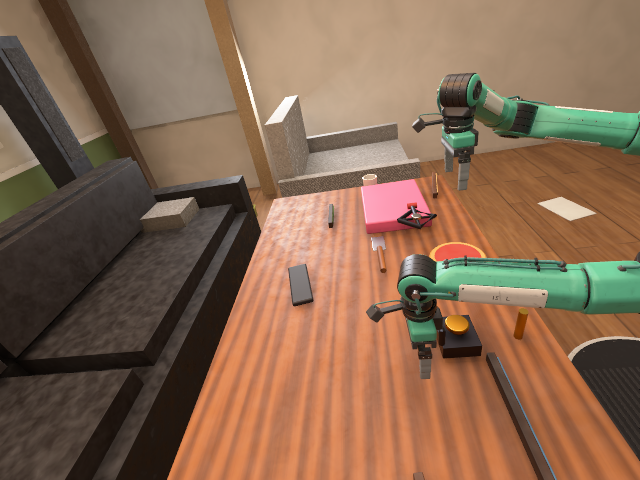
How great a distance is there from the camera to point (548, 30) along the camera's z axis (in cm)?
304.7

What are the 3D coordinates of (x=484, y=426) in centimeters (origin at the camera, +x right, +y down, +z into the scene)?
(33.4, 37.9, 65.3)

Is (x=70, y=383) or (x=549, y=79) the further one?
(x=549, y=79)

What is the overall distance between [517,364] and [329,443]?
0.467 m

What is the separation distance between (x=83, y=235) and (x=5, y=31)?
88.20 inches

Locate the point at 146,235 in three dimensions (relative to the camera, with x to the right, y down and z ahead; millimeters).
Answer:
(-1161, -30, 2150)

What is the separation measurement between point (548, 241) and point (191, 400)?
2.426m

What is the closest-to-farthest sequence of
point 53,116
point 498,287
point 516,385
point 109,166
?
point 498,287
point 516,385
point 109,166
point 53,116

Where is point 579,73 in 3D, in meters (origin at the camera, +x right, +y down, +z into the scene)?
(2.608, -1.673, 3.228)

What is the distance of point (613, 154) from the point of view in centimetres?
312.9

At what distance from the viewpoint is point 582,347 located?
50.67 inches

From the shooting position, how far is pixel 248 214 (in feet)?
7.919

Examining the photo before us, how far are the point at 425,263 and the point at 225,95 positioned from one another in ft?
11.478

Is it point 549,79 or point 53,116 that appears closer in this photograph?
point 53,116

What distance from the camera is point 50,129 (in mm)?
2387

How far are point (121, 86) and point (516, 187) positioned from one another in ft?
13.582

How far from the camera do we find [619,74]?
321.6 centimetres

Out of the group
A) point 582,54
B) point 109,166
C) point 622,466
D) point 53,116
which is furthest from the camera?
point 582,54

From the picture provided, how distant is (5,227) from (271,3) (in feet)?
9.394

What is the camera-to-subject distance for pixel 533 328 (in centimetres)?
81.9

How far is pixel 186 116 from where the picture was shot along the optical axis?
3.600 metres

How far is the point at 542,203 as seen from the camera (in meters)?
2.638
